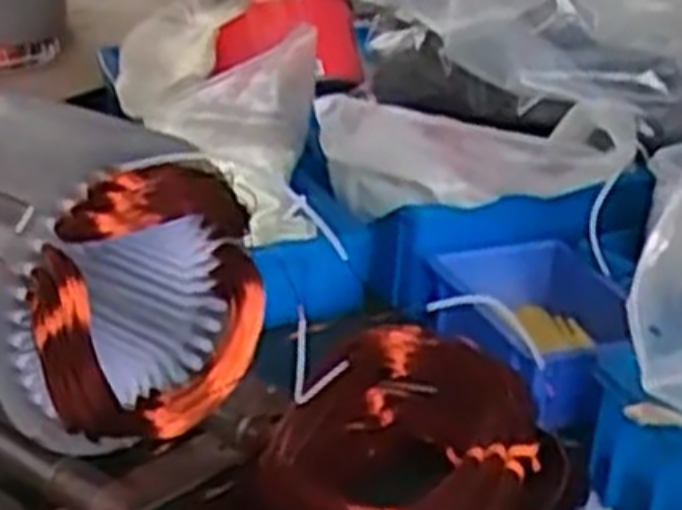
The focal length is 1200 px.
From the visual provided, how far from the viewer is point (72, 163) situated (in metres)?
0.521

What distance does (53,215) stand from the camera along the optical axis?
1.676 feet

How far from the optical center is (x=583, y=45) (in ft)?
2.692

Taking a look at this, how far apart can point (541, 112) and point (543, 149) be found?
0.107 metres

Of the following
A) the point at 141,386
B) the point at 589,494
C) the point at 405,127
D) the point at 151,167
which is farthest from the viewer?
the point at 405,127

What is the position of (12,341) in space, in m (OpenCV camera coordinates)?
(-0.146, 0.038, 0.518)

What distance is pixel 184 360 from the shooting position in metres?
0.615

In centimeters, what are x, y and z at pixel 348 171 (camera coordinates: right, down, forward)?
(0.4, -5.5, 80.2)

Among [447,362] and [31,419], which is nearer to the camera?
[31,419]

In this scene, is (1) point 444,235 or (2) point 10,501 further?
(1) point 444,235

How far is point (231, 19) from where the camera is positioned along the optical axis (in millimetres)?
941

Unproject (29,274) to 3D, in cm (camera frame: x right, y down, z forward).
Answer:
(-13.3, 0.8, 50.3)

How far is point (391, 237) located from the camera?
0.801 m

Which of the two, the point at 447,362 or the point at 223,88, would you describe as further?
the point at 223,88

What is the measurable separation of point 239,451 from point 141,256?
11.4cm

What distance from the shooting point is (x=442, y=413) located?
0.665 meters

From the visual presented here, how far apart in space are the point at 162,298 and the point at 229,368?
0.052m

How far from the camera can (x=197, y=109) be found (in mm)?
813

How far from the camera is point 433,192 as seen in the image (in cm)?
75.9

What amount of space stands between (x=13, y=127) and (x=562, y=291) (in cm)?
41.3

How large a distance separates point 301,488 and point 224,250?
12.5 cm

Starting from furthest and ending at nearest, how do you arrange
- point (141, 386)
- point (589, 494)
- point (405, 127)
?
point (405, 127) > point (589, 494) > point (141, 386)

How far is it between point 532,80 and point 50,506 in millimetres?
446
